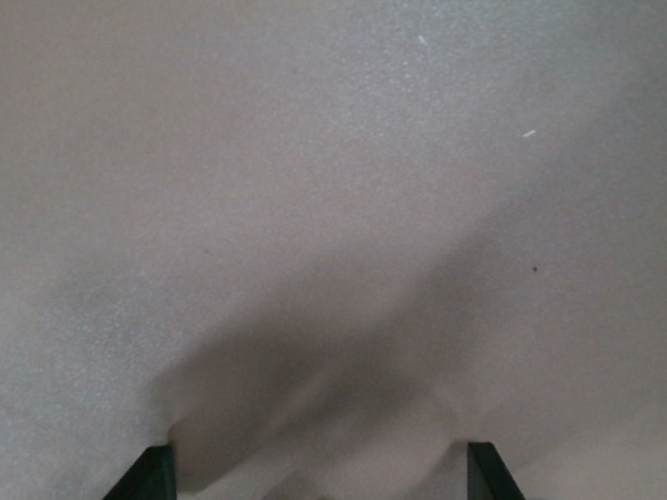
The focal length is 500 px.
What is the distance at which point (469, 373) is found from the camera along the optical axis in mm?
145

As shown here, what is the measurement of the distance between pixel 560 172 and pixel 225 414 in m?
0.121

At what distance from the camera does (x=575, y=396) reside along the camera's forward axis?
5.72 inches

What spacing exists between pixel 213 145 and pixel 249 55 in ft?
0.086

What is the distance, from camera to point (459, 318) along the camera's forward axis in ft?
0.472

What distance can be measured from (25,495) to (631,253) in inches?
7.74

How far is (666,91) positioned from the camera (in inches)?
5.39

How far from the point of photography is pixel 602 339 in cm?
14.4

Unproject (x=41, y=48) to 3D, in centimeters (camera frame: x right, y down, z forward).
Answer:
(-7.9, -5.5, 14.0)

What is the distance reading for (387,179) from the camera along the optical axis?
141mm

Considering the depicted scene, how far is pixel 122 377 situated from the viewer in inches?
5.81

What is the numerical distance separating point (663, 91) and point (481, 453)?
11.3 centimetres

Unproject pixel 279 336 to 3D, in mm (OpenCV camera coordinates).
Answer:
(-16, 25, 145)

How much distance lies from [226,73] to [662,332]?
14.7 centimetres

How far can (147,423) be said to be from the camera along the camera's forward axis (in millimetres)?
149

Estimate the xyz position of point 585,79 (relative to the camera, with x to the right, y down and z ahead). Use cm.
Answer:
(7.0, -4.8, 13.7)

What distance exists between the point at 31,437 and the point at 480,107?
0.164 m

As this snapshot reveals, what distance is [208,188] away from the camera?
0.142 metres
